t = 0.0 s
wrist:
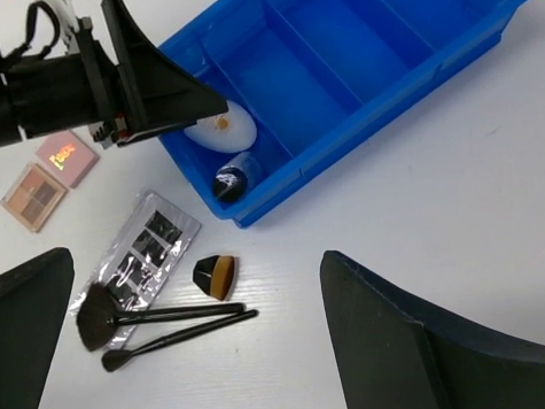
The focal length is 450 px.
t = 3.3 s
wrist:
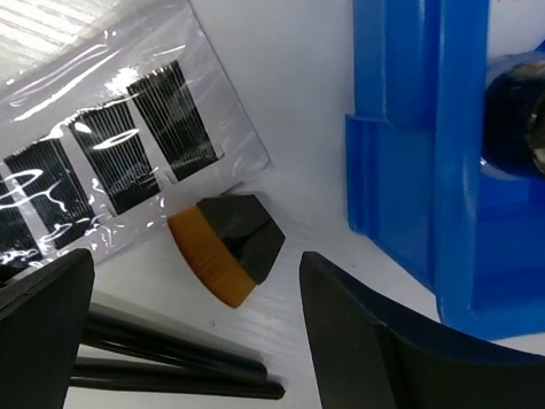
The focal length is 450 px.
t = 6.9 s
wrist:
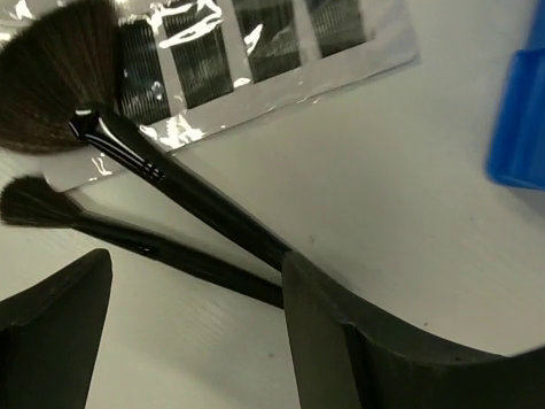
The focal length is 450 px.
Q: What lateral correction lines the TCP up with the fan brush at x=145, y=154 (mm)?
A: 23 mm left.
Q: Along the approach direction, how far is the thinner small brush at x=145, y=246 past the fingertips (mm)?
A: Approx. 36 mm.
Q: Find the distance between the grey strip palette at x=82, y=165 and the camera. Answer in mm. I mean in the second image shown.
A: Approx. 187 mm.
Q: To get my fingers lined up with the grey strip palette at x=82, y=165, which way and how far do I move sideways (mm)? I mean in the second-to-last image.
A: 49 mm left.
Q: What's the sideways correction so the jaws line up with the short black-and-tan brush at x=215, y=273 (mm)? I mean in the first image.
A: 8 mm right.
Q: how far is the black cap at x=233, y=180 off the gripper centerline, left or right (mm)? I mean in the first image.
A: 24 mm right.
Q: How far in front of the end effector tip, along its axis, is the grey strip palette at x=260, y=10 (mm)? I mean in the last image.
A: Approx. 99 mm.
